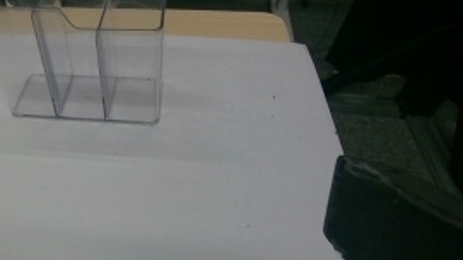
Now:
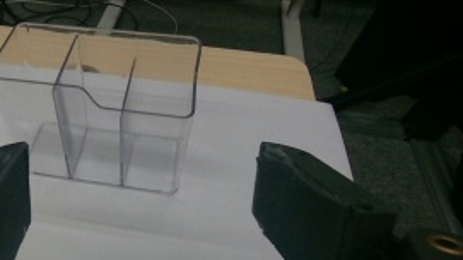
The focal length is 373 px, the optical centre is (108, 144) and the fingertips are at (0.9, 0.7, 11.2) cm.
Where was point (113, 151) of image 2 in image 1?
[97, 92]
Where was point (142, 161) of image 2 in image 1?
[125, 99]
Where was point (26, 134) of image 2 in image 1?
[16, 85]
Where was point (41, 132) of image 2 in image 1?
[30, 82]
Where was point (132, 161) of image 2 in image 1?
[115, 100]
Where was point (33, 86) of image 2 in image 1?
[13, 14]
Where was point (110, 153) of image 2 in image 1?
[94, 94]
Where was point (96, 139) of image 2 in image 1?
[81, 84]
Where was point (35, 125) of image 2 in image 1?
[23, 76]
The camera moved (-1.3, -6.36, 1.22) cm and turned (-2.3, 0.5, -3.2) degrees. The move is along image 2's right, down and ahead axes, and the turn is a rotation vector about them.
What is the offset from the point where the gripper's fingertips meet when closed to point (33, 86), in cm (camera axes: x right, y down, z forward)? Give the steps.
Same point in image 1: (13, 14)
Lens distortion: small
Corrected for the turn = (13, 14) rotated by (2.3, -0.5, 3.2) degrees = (16, -9)
Shift in y = -9 - 86 = -95 px
Pixels from centre = -9 - 144 = -153 px
Depth = (focal length × move down - pixels from centre × move ahead) / shift = (373 × (-6.36) - (-153) × 1.22) / (-95) = (-2372.28 - (-186.66)) / (-95) = -2185.62 / (-95) = 23.0 cm
Right of the camera = (x - centre x) × depth / focal length = (33 - 108) × 23.0 / 373 = -4.6 cm
Down from the camera = (y - centre y) × depth / focal length = (86 - 144) × 23.0 / 373 = -3.6 cm
From the fingertips = (right, down, depth) - fingertips = (-4.6, -3.6, 23.0) - (0.9, 0.7, 11.2) = (-5.5, -4.3, 11.8) cm
Between the fingers? no
